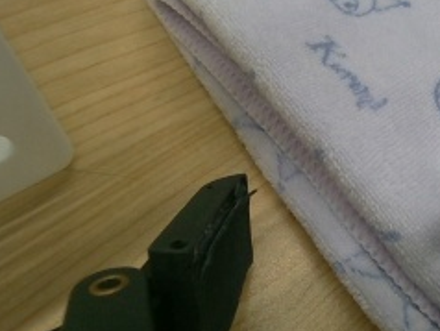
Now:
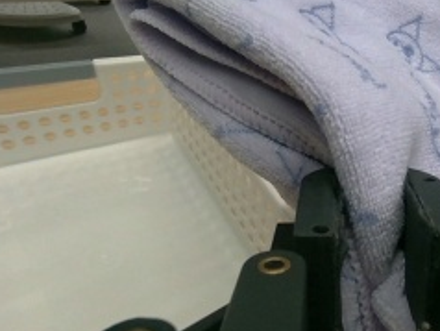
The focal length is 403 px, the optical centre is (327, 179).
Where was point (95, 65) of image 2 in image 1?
out of view
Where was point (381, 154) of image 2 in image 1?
moved
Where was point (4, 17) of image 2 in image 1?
out of view
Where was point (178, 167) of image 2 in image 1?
out of view
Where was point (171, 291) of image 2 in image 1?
out of view
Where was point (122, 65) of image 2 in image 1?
out of view
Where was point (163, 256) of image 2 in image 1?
out of view
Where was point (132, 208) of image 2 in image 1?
out of view
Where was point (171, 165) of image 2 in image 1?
out of view
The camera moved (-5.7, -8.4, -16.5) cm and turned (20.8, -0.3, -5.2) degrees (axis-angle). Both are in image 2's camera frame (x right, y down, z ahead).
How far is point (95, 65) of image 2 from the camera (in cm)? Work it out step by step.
Match in image 1: out of view, so can't triangulate
Depth by eye ≈ 33.9 cm
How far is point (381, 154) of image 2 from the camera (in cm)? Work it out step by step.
Match in image 1: it moved, so can't triangulate
Depth by eye ≈ 8.0 cm
